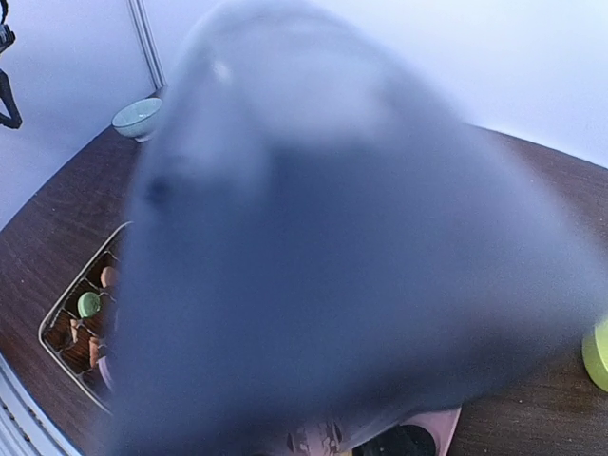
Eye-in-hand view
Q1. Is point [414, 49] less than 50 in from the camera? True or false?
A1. true

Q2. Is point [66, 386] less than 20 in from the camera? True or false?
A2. true

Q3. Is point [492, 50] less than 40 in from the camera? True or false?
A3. true

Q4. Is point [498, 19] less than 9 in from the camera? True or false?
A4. false

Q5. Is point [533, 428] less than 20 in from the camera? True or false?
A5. true

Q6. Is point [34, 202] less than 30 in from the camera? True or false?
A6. true

